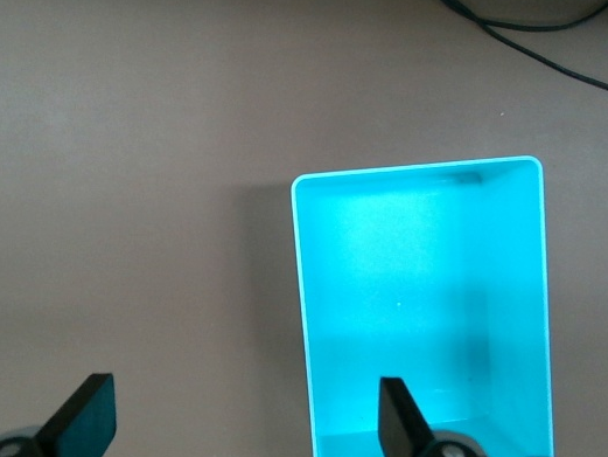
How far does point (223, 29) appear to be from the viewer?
1.617 ft

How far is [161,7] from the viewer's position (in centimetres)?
48.4

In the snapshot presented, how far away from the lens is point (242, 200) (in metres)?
0.509

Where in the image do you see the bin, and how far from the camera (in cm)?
[418,170], 43.9 cm

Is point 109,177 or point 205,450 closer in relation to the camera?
point 109,177

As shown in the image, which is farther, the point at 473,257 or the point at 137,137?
the point at 473,257

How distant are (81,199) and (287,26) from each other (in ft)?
0.987

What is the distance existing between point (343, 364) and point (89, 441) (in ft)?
1.414

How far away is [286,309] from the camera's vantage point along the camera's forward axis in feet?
1.716

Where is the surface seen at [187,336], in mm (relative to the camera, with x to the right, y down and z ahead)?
(-134, 123, 513)

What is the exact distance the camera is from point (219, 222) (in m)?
0.508

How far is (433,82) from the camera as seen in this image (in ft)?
1.713

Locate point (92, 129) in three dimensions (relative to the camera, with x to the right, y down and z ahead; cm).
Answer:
(-23.4, -11.0, 48.6)

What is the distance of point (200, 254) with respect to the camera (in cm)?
50.8

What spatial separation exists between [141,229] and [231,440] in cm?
26.7

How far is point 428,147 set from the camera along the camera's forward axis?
0.527 metres

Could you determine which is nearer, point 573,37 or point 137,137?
point 137,137

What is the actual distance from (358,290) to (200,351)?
0.196 m
